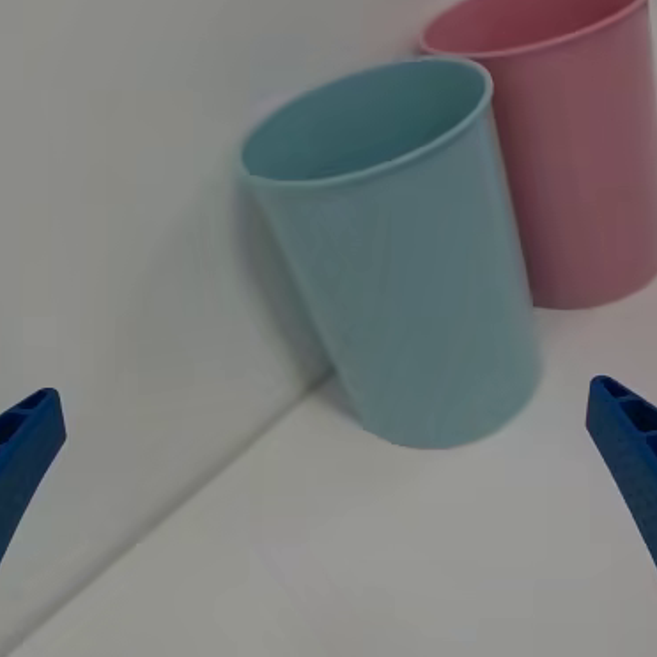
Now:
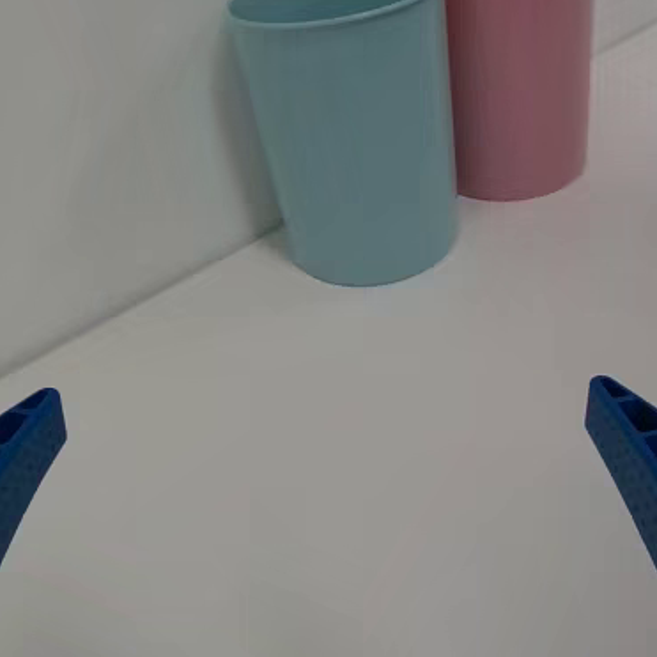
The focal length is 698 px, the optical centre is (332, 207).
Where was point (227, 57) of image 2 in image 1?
[246, 204]
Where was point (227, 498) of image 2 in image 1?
out of view
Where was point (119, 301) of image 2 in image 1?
[164, 499]
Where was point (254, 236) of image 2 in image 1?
[305, 390]
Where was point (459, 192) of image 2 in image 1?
[535, 304]
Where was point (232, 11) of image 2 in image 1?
[247, 164]
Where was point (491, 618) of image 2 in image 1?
out of view
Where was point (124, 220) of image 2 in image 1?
[157, 409]
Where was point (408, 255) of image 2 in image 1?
[491, 404]
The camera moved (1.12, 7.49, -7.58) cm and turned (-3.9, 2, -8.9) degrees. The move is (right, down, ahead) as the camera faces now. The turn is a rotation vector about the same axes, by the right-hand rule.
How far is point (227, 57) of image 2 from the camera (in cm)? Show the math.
Same point in image 1: (246, 204)
Lens distortion: small
Corrected for the turn = (246, 204) rotated by (3.9, -2, 8.9) degrees = (226, 141)
Parallax in y = 141 - 57 = 84 px
Pixels from centre = 141 - 207 = -66 px
Depth = (focal length * move down - pixels from centre * move ahead) / parallax = (698 * 7.49 - (-66) * (-7.58)) / 84 = (5228.02 - 500.28) / 84 = 4727.74 / 84 = 56.3 cm
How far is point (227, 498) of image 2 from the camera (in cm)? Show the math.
Same point in image 1: out of view, so can't triangulate
Estimated depth: about 41.7 cm
